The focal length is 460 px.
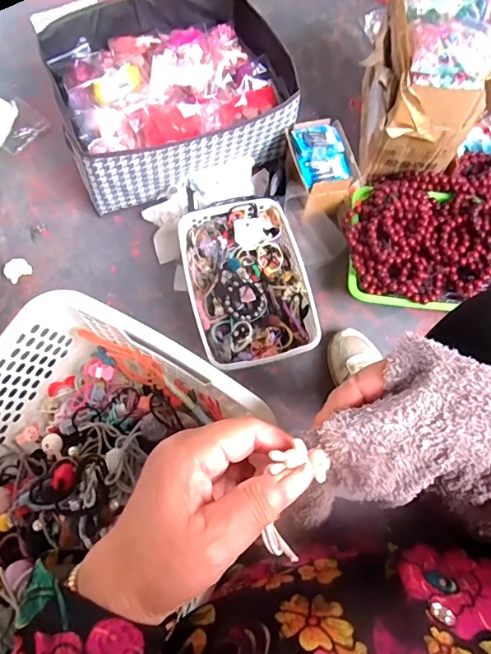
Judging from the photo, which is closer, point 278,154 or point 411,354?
point 411,354

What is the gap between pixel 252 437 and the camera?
235 mm

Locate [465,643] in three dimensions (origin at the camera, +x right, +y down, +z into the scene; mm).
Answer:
(93, 134, 196)

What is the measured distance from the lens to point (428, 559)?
248 mm

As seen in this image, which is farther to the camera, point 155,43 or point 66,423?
point 155,43

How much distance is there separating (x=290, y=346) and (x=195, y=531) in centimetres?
60.2

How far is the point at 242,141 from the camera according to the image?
2.745 feet

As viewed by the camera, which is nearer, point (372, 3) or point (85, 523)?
point (85, 523)

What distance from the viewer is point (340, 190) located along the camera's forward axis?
86.3cm

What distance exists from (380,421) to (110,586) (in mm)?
146

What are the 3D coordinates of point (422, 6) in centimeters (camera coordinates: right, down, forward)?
(28.0, -50.7, 74.0)

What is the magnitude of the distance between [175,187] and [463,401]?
756 mm

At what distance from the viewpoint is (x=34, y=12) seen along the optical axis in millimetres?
1106

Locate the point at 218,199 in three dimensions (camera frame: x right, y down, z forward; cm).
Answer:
(-5.1, -24.1, 87.6)

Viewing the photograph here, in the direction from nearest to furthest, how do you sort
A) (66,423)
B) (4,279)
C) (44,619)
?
(44,619) → (66,423) → (4,279)

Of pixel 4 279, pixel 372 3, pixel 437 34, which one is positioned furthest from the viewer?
pixel 372 3

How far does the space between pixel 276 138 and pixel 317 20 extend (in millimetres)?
477

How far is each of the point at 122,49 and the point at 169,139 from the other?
0.23 metres

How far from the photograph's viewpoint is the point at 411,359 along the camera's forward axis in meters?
0.25

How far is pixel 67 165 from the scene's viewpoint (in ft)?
3.20

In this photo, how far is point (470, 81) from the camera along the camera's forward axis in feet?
2.50

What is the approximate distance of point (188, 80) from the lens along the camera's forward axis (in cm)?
88.1

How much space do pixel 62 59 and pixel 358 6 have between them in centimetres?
78.8
